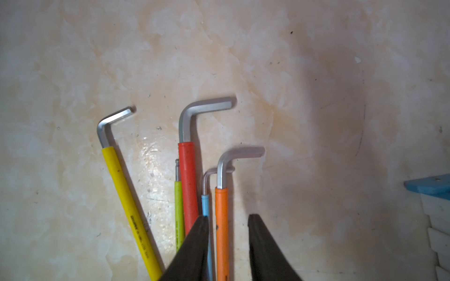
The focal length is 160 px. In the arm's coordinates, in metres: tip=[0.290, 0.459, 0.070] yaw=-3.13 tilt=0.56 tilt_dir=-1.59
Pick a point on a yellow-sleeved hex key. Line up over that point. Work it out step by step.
Yellow-sleeved hex key: pixel (108, 150)
Going straight down, the gripper lands at: (226, 205)
Offset right in the image ≈ -0.108 m
Offset up in the image ≈ 0.044 m
Image right, in the arm's axes = (cos(yaw), sin(yaw)) = (cos(-3.13), sin(-3.13)) = (-1.000, -0.012)
Image up, in the arm's axes = (-sin(yaw), cos(yaw)) = (0.012, -1.000)
Move = offset right × image right + offset up × image up = -0.108 × (-1.000, -0.012) + 0.044 × (0.012, -1.000) = (0.109, -0.043) m
New position = tip + move = (0.290, 0.459) + (0.109, -0.043) = (0.399, 0.416) m
Length of the move = √(0.109² + (-0.043)²) = 0.117 m
Lined up before the move (within 0.02 m)? 0.117 ≥ 0.02, so no
